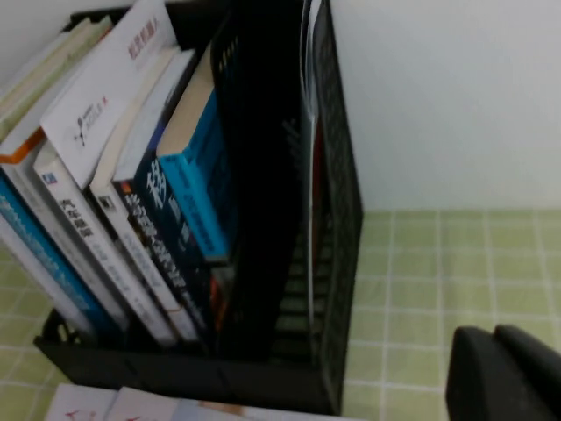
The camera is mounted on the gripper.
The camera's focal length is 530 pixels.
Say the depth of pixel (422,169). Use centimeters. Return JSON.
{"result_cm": 57.7}
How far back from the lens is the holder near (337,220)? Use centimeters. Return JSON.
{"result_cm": 47.4}
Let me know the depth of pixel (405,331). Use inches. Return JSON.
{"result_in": 19.6}
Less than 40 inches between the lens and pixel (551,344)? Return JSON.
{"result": true}
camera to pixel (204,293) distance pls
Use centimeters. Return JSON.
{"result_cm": 43.7}
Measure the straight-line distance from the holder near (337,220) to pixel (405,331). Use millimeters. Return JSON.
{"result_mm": 125}
